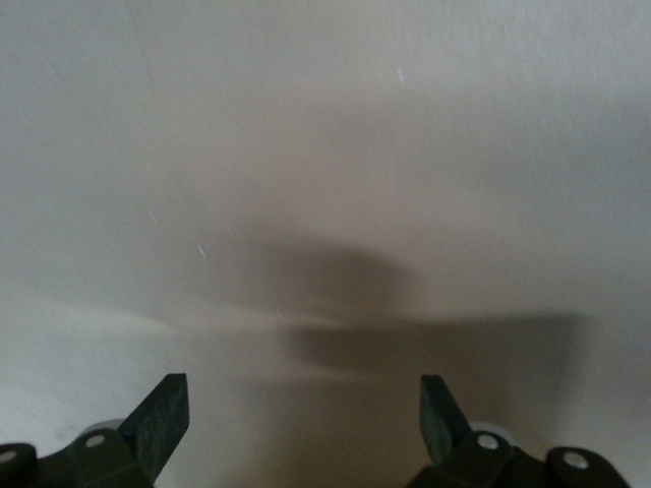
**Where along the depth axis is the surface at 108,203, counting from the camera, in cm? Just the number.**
16.8

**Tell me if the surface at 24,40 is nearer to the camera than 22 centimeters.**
yes

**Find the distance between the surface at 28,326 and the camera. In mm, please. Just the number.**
206

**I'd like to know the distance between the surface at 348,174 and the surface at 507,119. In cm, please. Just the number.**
6.1

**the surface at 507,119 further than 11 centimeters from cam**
yes

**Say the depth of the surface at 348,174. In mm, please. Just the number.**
155

